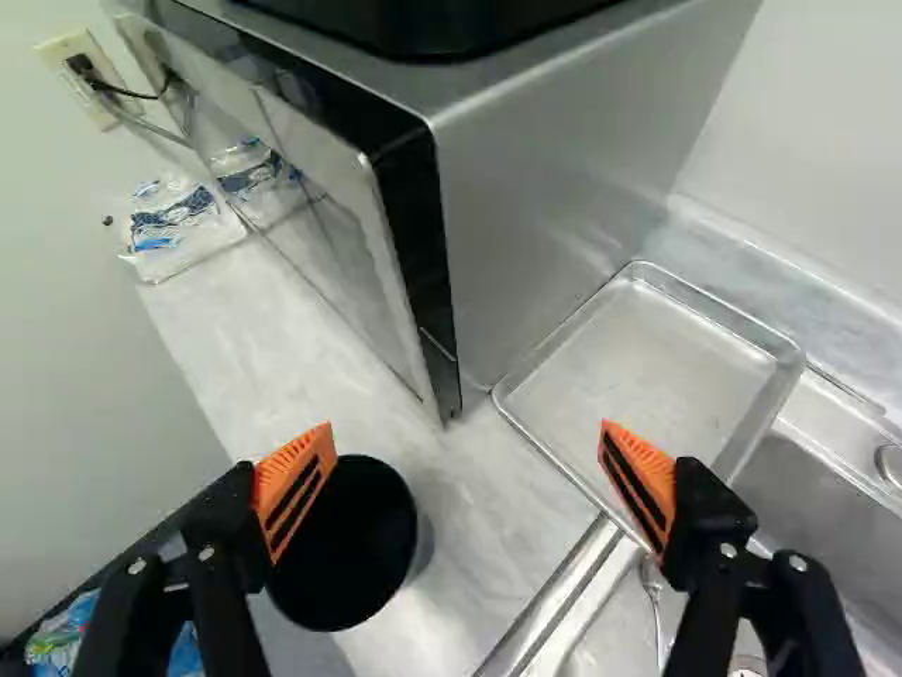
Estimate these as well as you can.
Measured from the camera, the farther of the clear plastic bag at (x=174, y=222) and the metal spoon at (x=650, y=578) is the clear plastic bag.
